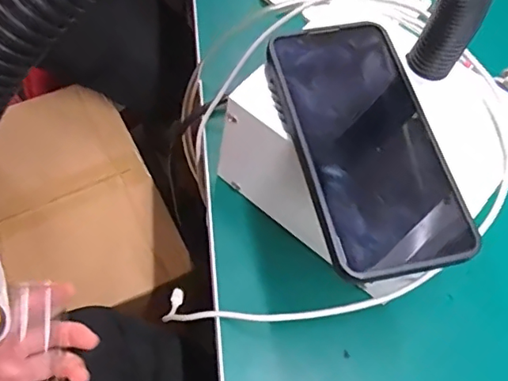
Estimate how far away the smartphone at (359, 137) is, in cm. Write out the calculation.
Edge pixels: (324, 27), (414, 274)
Physical size parallel to the image plane ≈ 15.2 cm
Size in pixels = √((414 - 324)² + (274 - 27)²) = 263 px
Focal length ≈ 540 px
Distance = focal length · physical size / size in pixels = 540 · 15.2 / 263 = 31.2 cm
